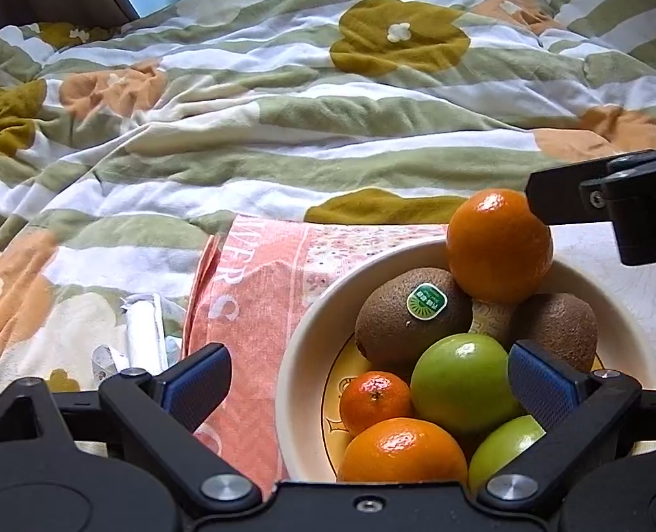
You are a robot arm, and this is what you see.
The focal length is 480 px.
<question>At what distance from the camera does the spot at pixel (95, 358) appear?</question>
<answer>20.1 inches</answer>
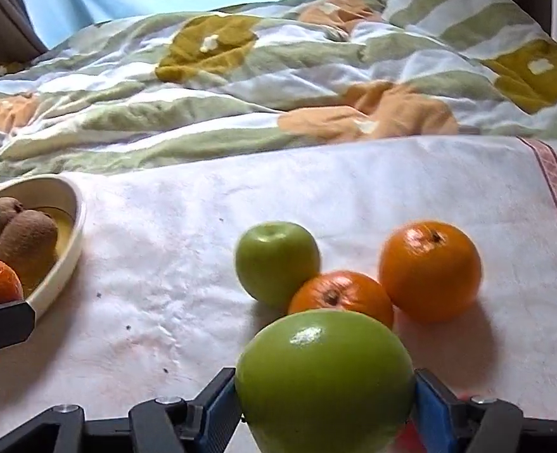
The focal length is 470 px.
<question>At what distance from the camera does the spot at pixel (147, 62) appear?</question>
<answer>41.3 inches</answer>
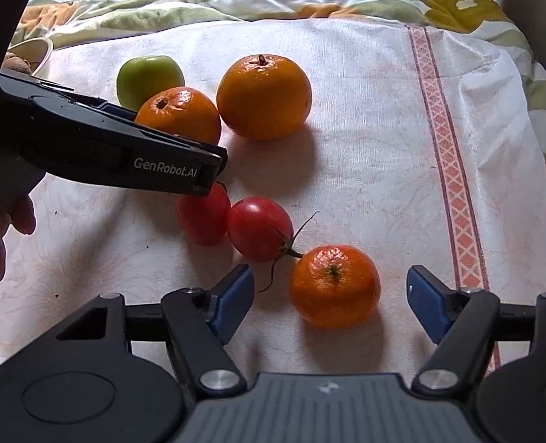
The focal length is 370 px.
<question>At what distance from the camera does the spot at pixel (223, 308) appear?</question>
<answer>4.0 inches</answer>
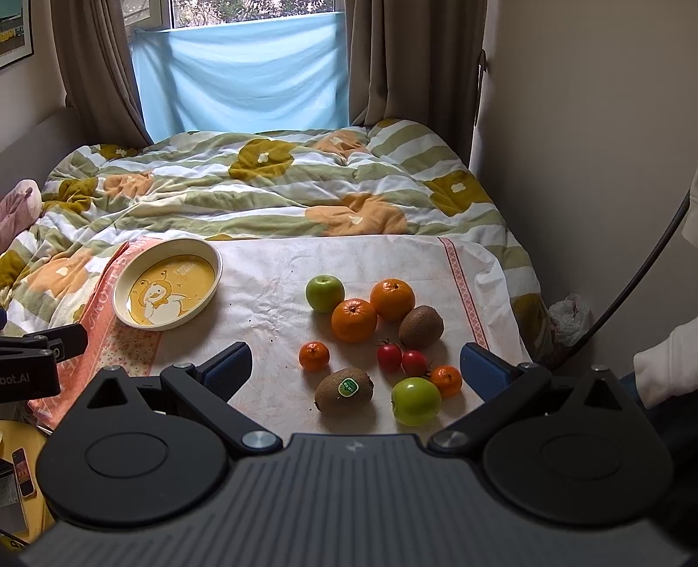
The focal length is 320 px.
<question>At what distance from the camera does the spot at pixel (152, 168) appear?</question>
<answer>45.0 inches</answer>
